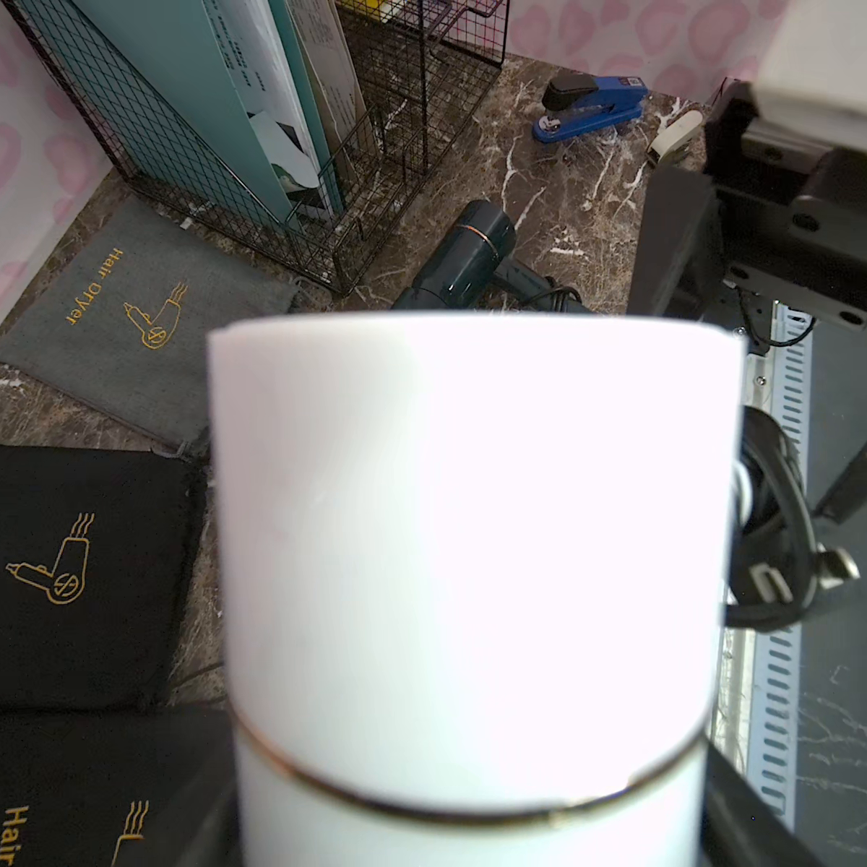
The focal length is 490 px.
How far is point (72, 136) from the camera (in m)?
0.56
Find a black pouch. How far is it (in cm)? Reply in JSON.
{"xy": [40, 573], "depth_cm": 41.7}
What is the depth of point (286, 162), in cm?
44.2
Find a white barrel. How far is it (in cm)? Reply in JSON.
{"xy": [473, 474], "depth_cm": 5.1}
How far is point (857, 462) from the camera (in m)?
0.13
